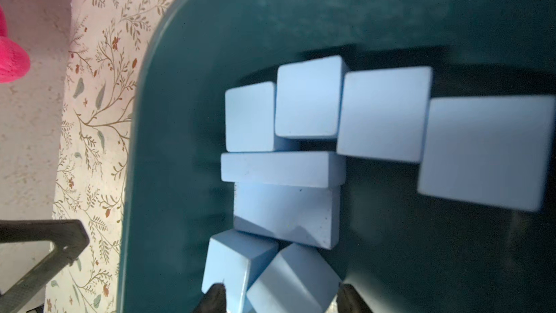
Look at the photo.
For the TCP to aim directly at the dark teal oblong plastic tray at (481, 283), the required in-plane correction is 3.1 inches to the right and 0.4 inches up.
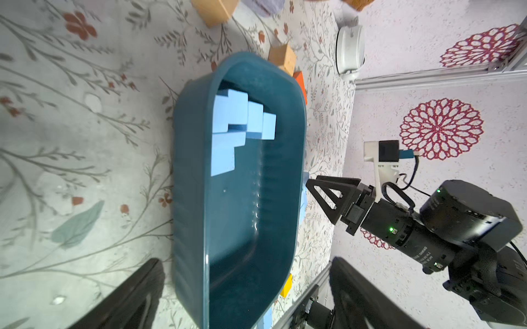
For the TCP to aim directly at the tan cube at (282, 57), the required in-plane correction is 1.7 inches to the right and 3.7 inches up.
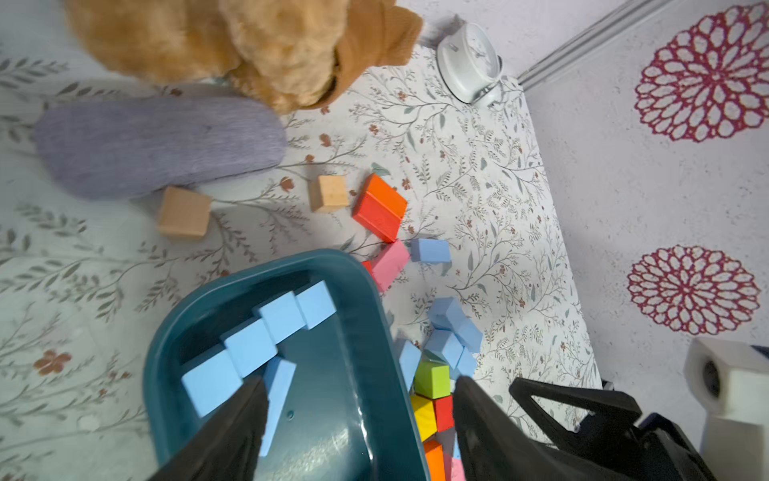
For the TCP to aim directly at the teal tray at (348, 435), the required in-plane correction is 0.6 inches to the left and 7.1 inches down.
